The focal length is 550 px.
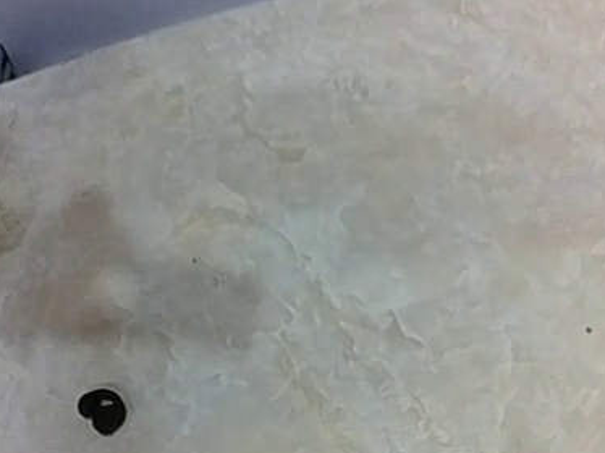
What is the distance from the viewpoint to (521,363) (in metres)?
0.269

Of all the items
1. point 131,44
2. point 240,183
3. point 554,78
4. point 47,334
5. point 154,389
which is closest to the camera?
point 154,389

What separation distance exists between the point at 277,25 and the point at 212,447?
32.5cm

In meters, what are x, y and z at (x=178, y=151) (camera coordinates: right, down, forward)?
(-0.085, -0.051, 0.370)

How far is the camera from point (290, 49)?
41.4 cm

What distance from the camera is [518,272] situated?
29.6 cm

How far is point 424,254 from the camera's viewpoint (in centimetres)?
30.9

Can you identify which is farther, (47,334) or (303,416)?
(47,334)

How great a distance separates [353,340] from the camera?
28.7 centimetres

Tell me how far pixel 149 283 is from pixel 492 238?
20.3 cm

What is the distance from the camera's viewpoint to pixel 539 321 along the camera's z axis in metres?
0.279

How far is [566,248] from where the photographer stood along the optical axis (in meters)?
0.300

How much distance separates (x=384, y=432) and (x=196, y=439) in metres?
0.095

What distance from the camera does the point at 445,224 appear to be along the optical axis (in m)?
0.318

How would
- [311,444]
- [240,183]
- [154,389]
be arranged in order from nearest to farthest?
[311,444]
[154,389]
[240,183]

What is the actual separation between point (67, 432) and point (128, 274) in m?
0.102

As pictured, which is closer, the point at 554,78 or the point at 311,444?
the point at 311,444

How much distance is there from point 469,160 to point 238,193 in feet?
0.487

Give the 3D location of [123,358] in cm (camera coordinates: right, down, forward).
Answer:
(-10.1, 7.4, 29.5)

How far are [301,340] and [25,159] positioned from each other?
0.258 meters

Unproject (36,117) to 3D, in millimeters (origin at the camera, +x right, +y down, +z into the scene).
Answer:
(-218, -88, 410)

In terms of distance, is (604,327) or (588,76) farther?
(588,76)

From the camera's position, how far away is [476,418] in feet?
0.843
